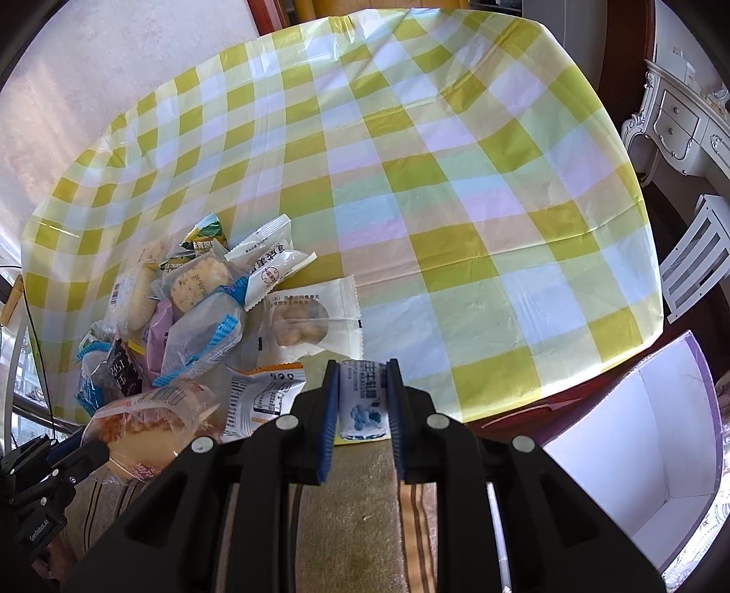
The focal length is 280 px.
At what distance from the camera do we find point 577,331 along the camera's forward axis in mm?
159

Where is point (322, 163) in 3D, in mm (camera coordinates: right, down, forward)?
(-47, -159, 297)

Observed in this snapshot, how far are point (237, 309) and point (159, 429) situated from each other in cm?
10.1

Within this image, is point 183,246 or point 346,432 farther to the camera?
point 183,246

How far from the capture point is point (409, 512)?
11.7 cm

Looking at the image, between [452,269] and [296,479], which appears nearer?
[296,479]

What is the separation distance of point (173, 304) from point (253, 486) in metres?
0.21

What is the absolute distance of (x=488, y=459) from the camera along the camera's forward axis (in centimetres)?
6.6

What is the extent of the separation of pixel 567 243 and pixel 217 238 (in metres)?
0.32

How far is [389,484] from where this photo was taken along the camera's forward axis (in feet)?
0.43

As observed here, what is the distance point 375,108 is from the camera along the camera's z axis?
1.060 ft

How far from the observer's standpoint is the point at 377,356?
18.1 centimetres

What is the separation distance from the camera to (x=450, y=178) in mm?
248

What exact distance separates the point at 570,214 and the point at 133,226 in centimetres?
60.3

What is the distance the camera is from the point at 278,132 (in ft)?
1.18

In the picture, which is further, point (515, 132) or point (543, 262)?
point (515, 132)

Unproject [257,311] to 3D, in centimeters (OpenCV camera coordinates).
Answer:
(-8.6, 0.9, 21.5)
